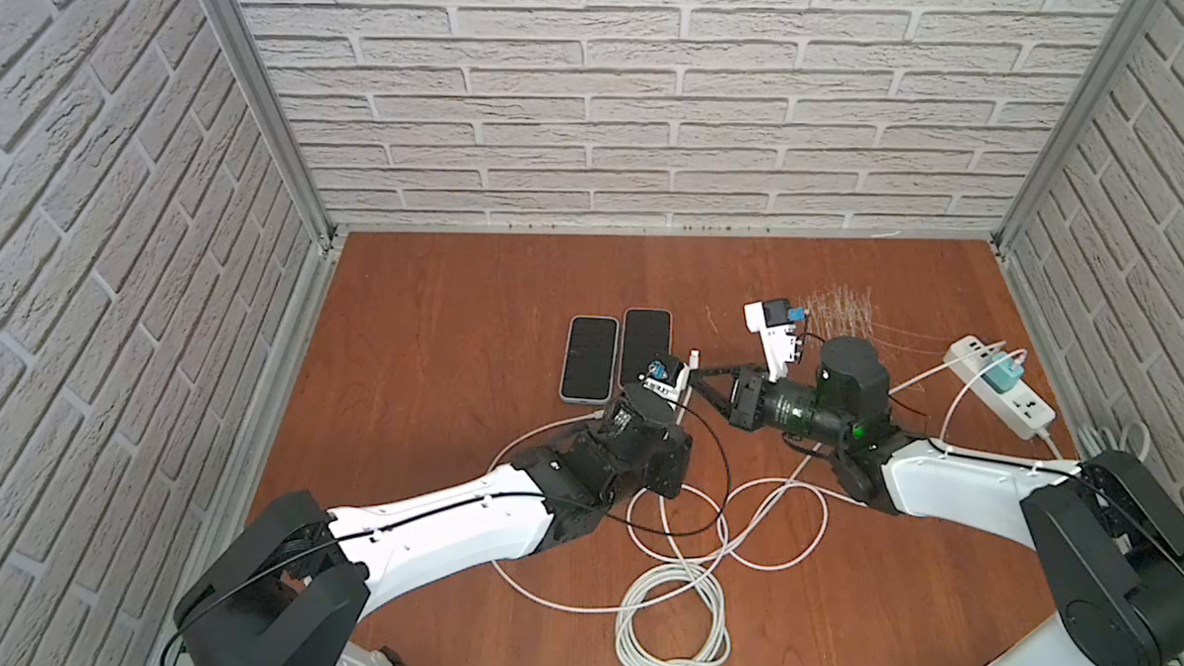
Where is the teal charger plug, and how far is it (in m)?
(1002, 376), 0.975 m
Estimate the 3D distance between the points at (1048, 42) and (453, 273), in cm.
94.2
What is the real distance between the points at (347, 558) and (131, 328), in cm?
51.5
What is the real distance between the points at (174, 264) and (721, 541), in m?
0.74
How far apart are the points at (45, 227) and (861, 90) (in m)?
1.00
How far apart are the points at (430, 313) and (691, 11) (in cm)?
58.9
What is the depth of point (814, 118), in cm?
109.3
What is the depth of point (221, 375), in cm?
97.4
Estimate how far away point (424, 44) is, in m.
1.00
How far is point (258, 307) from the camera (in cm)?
107.5
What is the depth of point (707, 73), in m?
1.04
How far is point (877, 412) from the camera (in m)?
0.71
